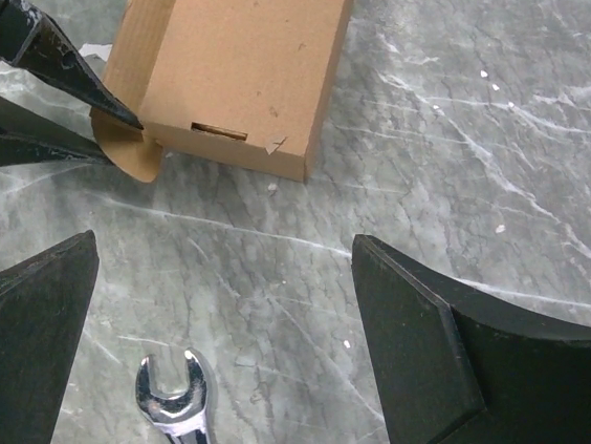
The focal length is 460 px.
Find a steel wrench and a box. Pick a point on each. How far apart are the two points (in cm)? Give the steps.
Steel wrench: pixel (173, 411), depth ≈ 25.2 cm
Box: pixel (222, 63), depth ≈ 24.0 cm
Offset across the image ≈ 19.2 cm
Depth offset = 25.2 - 24.0 = 1.2 cm
Total distance = √(offset across the image² + depth offset²) = √(19.2² + 1.2²) = 19.2 cm
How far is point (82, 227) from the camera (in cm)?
28.7
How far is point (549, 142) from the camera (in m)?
0.260
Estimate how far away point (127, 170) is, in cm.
26.1
